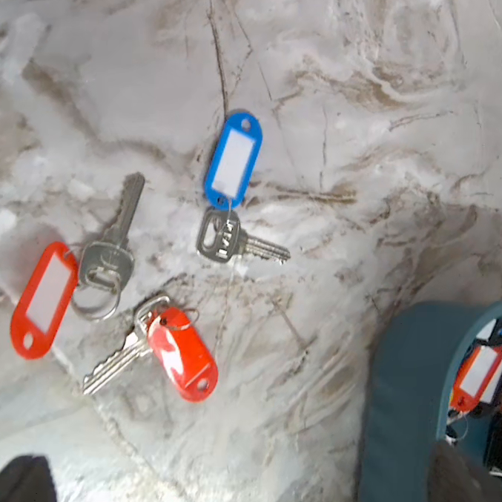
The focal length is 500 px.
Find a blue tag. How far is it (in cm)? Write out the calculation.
Pixel: (228, 178)
Edge pixels: (217, 208), (249, 113)
Size in the image = √((249 − 217)² + (208 − 113)²) = 100 px
Physical size ≈ 4.8 cm
Distance from the camera = focal length × physical size ÷ size in the image = 500 × 4.8 ÷ 100 = 24.0 cm
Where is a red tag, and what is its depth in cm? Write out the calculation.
Pixel: (45, 298)
Edge pixels: (21, 354), (67, 246)
Size in the image = √((67 − 21)² + (354 − 246)²) = 117 px
Physical size ≈ 4.4 cm
Distance from the camera = focal length × physical size ÷ size in the image = 500 × 4.4 ÷ 117 = 18.8 cm
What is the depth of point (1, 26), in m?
0.205
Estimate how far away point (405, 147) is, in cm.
29.9
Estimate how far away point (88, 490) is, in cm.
22.2
